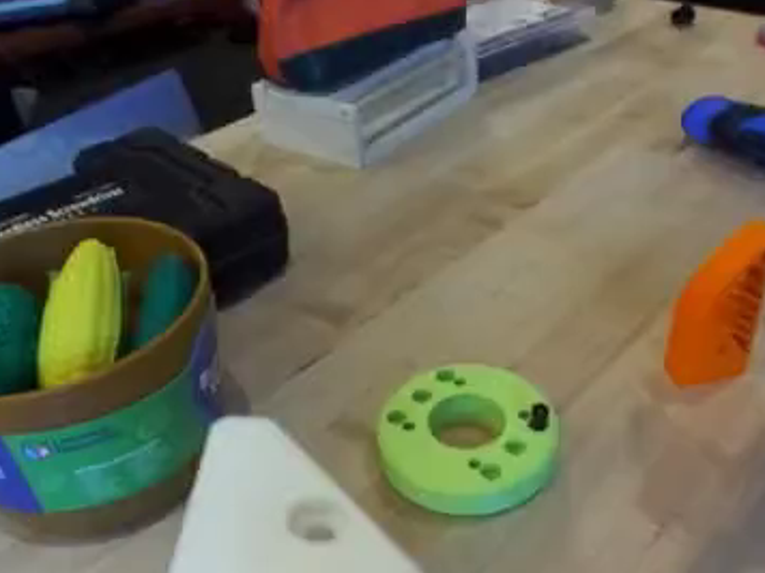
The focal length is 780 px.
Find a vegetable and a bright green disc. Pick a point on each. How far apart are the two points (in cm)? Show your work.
Vegetable: at (82, 316), depth ~ 34.1 cm
Bright green disc: at (478, 473), depth ~ 35.6 cm
Offset across the image ~ 18.7 cm
Depth offset = 35.6 - 34.1 = 1.5 cm
Total distance = sqrt(offset across the image**2 + depth offset**2) = sqrt(18.7**2 + 1.5**2) = 18.8 cm
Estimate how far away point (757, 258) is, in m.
0.378
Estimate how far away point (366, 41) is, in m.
0.651
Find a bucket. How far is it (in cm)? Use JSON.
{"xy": [71, 453], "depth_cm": 31.8}
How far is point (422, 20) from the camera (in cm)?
69.2
